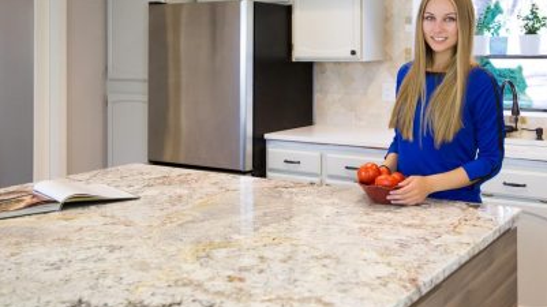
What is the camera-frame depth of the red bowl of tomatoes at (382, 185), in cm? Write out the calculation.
Edge pixels: (358, 167), (394, 189)
True size across the view ≈ 12.5 cm
Size in the image = sqrt((394 - 358)^2 + (189 - 167)^2) = 42 px
Focal length ≈ 660 px
Depth = focal length * true size / size in the image = 660 * 12.5 / 42 = 196.4 cm
